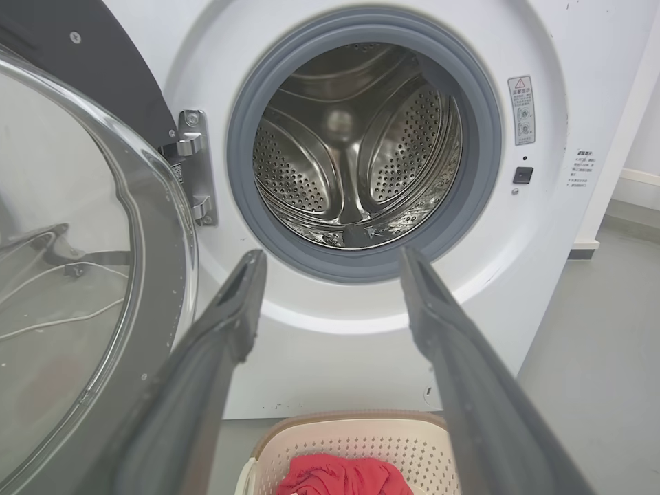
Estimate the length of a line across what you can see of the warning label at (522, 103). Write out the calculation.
Real span ≈ 8.0 cm
Edges: (519, 77), (527, 143)
Span in pixels = sqrt((527 - 519)^2 + (143 - 77)^2) = 66 px
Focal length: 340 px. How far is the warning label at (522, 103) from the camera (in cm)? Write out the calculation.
Distance from the camera = focal length * real span / span in pixels = 340 * 8.0 / 66 = 41.2 cm
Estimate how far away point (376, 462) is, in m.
0.500
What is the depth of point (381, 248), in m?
0.523
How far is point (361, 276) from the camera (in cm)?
49.5
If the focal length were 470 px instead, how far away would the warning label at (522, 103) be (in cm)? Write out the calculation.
Distance from the camera = focal length * real span / span in pixels = 470 * 8.0 / 66 = 57.0 cm
